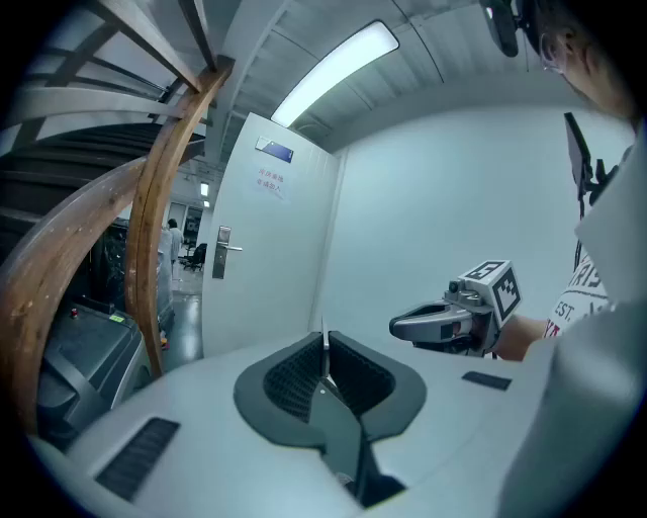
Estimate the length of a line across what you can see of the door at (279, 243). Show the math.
True size ≈ 83.6 cm
Edges: (210, 231), (324, 252)
Apparent size = √((324 - 210)² + (252 - 231)²) = 116 px
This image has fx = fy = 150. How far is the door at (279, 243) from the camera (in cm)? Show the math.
Distance = focal length · true size / apparent size = 150 · 83.6 / 116 = 108.1 cm
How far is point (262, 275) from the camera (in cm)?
102.8
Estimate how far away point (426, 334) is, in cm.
16.6
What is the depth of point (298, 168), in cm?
103.8
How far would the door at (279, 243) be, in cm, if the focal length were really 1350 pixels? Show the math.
Distance = focal length · true size / apparent size = 1350 · 83.6 / 116 = 972.9 cm
